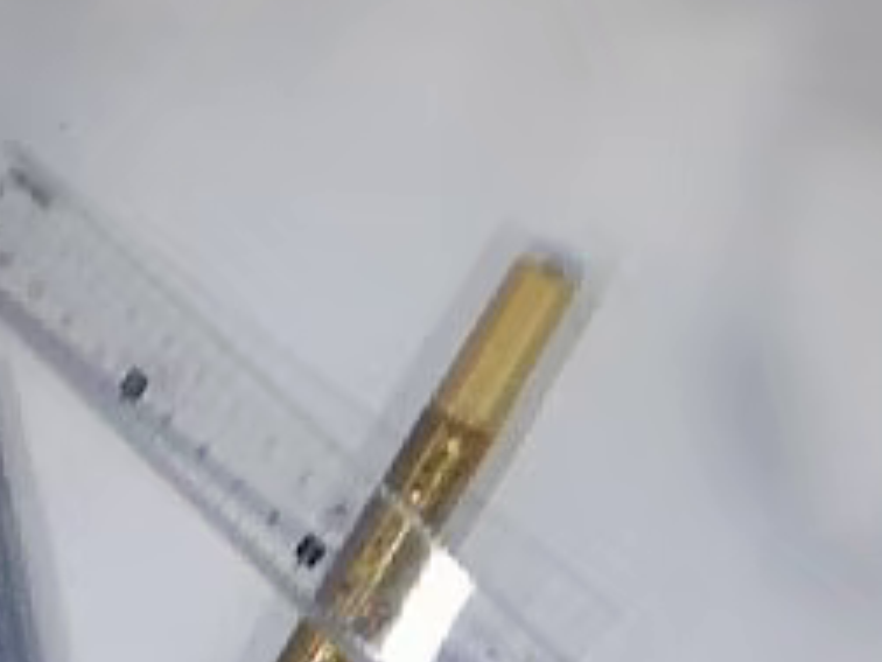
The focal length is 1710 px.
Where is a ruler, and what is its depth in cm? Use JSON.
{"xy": [453, 649], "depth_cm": 32.8}
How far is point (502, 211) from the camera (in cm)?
32.4
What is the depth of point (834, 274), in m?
0.310
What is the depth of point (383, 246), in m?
0.330
